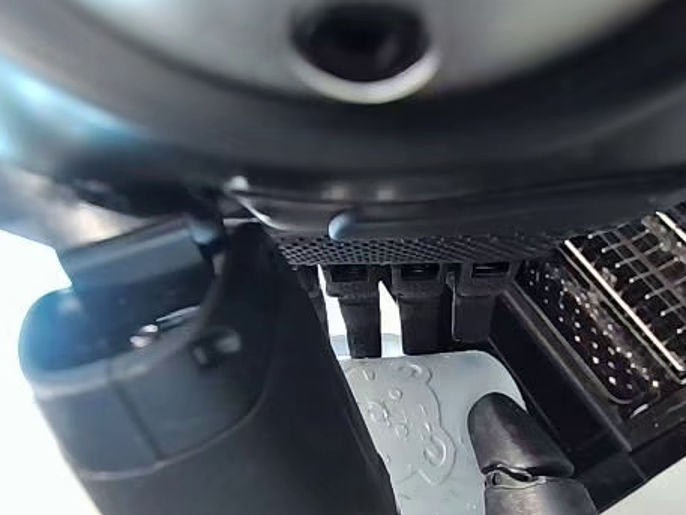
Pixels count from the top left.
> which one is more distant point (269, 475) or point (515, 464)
point (515, 464)
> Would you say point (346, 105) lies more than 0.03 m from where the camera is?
Yes
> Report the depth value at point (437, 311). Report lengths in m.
0.123
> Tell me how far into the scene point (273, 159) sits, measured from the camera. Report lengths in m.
0.054
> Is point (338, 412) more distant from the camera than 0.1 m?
No
